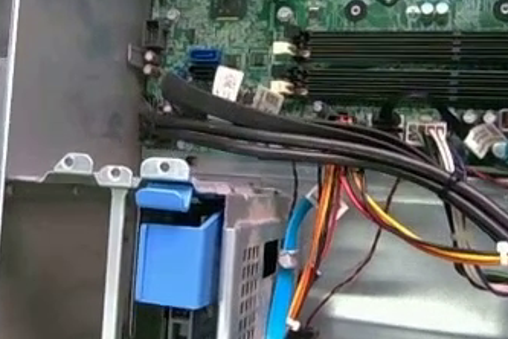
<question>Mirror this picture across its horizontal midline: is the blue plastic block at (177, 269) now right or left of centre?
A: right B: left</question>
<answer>B</answer>
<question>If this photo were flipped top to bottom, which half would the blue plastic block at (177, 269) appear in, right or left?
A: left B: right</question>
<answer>A</answer>
